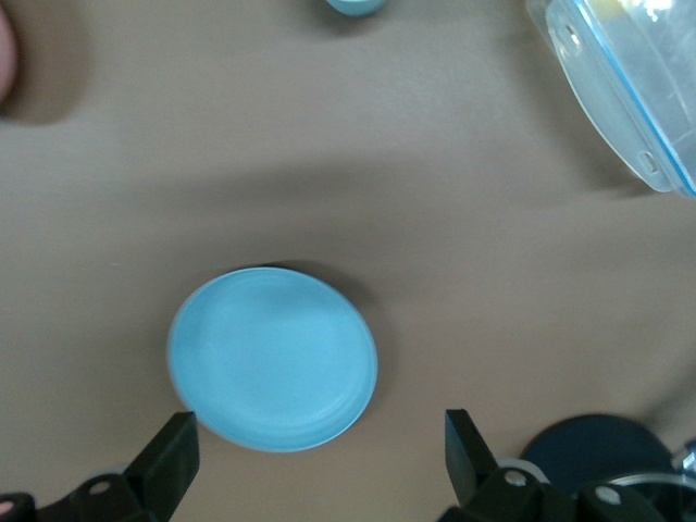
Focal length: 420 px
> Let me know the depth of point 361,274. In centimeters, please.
roughly 39.8 cm
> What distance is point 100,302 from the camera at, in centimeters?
roughly 41.9 cm
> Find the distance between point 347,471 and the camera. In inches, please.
roughly 18.3 in
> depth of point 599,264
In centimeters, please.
roughly 38.5 cm
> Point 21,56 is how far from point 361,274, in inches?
roughly 13.7 in
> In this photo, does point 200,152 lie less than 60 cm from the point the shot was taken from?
yes
